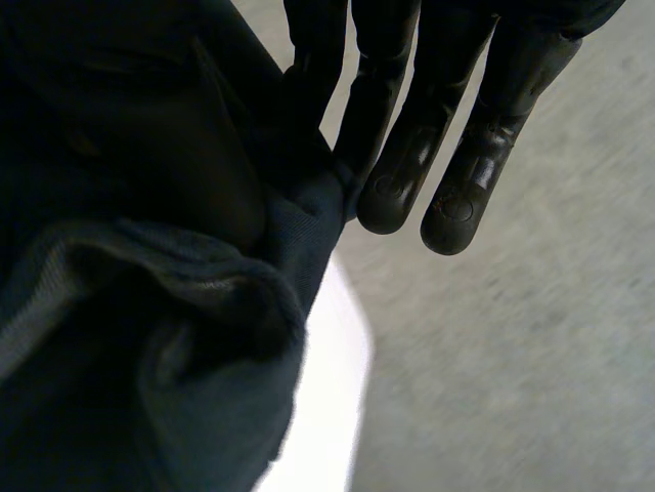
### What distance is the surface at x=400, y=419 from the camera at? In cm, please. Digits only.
71.8

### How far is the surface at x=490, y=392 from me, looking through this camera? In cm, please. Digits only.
66.1

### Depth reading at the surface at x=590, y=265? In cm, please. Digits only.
56.7

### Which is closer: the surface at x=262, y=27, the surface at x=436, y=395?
surface at x=262, y=27

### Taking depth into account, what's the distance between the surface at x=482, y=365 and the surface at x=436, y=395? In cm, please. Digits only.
9.6

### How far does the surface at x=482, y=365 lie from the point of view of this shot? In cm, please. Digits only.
65.0

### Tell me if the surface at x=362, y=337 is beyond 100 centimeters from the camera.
No.

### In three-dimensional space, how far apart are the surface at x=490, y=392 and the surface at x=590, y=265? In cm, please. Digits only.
25.5

